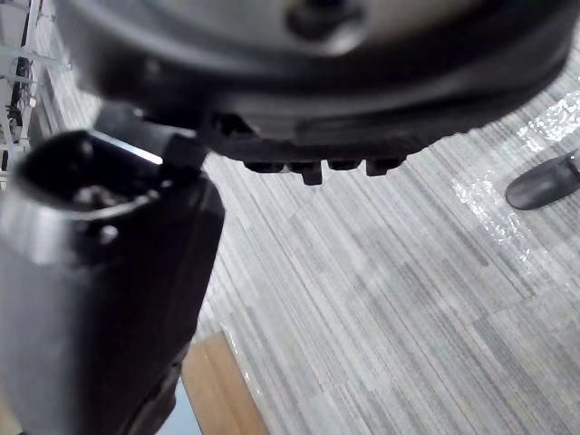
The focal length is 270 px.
> Depth reading at the spot at pixel column 252, row 217?
Options: 98 cm | 46 cm
98 cm
> distance camera the spot at pixel column 88, row 52
Options: 2 cm | 4 cm | 7 cm | 3 cm
4 cm
> How far back from the lens is the spot at pixel column 465, row 364?
Options: 64 cm | 32 cm | 255 cm | 128 cm
64 cm
